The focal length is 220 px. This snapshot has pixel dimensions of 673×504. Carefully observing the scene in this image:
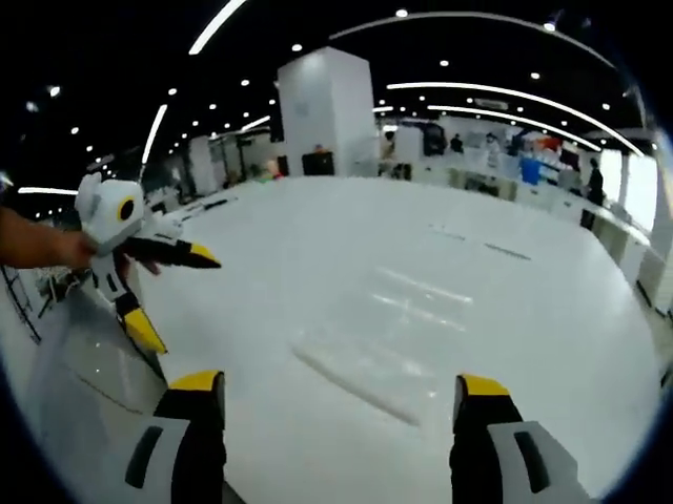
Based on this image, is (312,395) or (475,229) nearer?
(312,395)

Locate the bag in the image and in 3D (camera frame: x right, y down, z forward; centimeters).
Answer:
(415, 315), at (10.2, 6.2, 27.2)

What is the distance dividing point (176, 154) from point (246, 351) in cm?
516.1

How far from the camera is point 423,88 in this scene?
3.419 meters

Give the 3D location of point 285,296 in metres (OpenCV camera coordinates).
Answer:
(-0.078, 0.043, 0.327)

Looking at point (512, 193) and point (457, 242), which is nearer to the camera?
point (457, 242)

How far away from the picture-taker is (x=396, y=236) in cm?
47.5

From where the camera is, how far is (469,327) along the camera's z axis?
241 mm

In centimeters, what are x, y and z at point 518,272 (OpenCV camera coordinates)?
(34.6, 0.9, 32.1)

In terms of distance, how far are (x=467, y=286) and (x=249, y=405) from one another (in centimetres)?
34.0

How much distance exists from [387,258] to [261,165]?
497.7cm

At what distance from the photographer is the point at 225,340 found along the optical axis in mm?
254

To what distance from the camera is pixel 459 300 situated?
284 mm

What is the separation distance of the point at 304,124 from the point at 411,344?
279.9cm

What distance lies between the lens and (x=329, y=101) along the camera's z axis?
195.3 cm

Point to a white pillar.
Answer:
(327, 110)

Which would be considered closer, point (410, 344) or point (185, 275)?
point (410, 344)

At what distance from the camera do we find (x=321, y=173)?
7.834 ft

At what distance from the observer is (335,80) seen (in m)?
1.829
